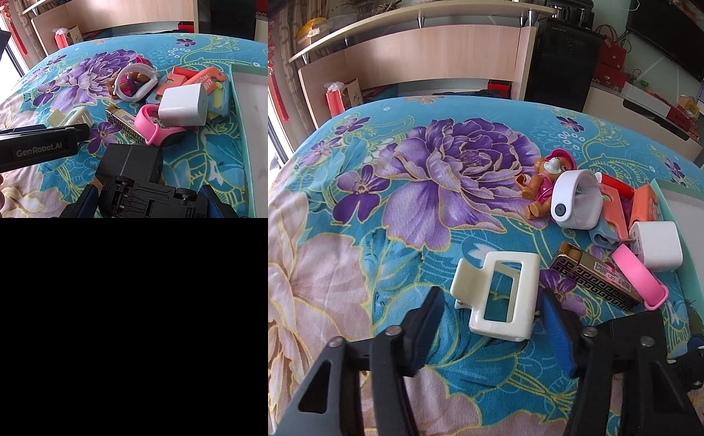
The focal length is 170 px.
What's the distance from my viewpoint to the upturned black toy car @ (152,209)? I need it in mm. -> 85 millimeters
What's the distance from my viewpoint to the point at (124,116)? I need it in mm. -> 193 millimeters
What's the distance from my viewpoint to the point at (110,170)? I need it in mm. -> 137 millimeters
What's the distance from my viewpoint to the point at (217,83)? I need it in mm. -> 200 millimeters
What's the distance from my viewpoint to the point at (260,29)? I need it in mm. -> 912 millimeters
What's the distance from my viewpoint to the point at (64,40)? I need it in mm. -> 1283 millimeters
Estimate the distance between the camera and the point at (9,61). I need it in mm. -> 1310 millimeters
